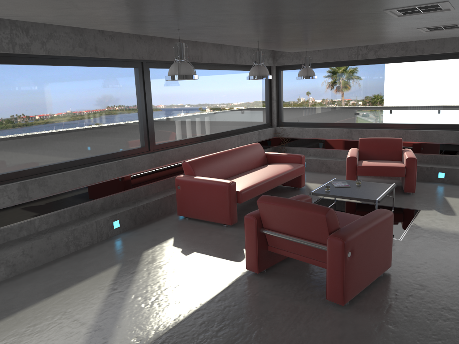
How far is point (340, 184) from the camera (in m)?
6.180
